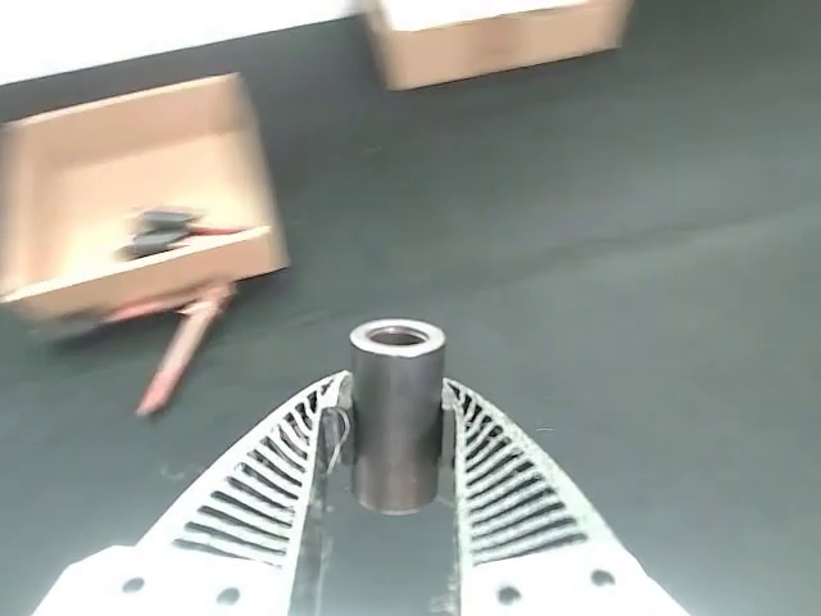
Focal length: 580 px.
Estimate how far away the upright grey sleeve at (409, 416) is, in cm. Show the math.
Actual size ≈ 1.9 cm
Endpoints: (352, 416), (443, 417)
Size in the image = √((443 - 352)² + (417 - 416)²) = 91 px
Distance from the camera = focal length × actual size / size in the image = 580 × 1.9 / 91 = 12.1 cm
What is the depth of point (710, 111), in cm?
46.6
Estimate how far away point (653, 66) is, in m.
0.494
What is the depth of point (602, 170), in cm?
42.9
